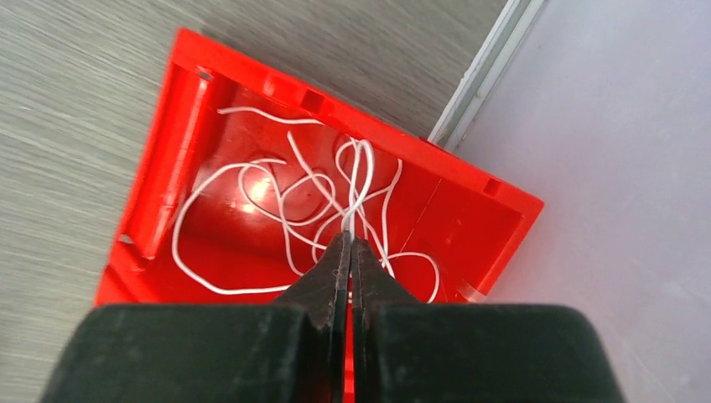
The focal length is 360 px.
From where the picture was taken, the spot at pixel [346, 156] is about 9 inches away.
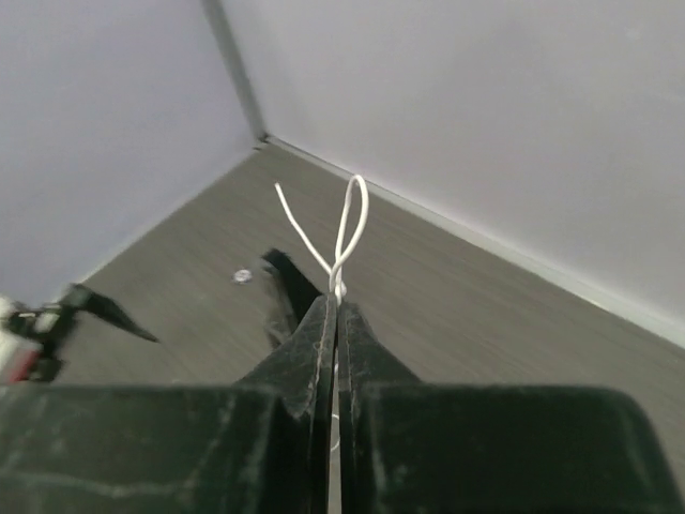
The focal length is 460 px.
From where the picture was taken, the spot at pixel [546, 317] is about 27 inches away.
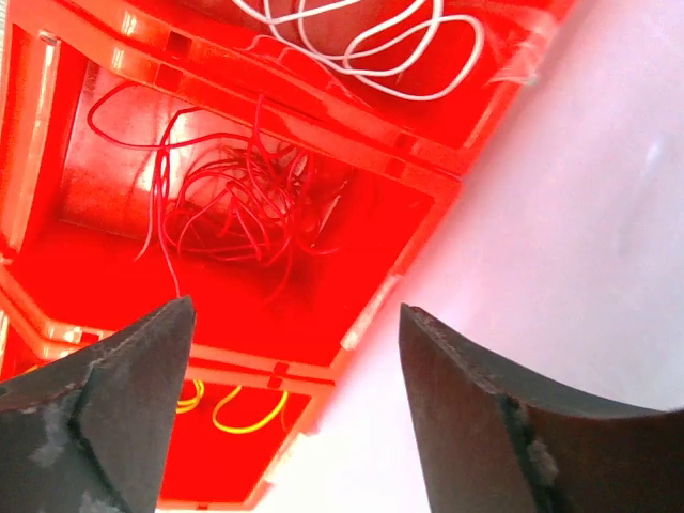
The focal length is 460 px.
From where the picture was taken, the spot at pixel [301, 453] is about 11 inches away.
